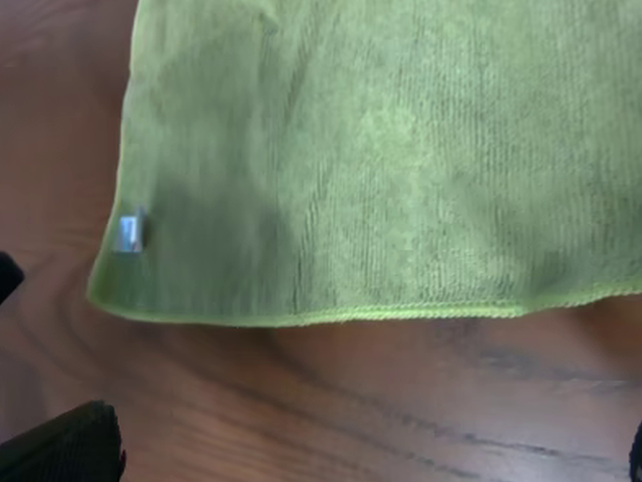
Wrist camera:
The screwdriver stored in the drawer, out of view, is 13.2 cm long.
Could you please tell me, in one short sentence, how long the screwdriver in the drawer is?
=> The screwdriver in the drawer is 13.2 cm long.
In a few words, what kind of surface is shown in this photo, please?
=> A brown wooden surface
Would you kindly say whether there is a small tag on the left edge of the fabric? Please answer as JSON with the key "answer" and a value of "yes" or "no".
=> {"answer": "yes"}
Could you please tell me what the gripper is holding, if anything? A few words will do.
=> Nothing
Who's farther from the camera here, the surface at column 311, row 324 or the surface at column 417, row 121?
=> The surface at column 311, row 324.
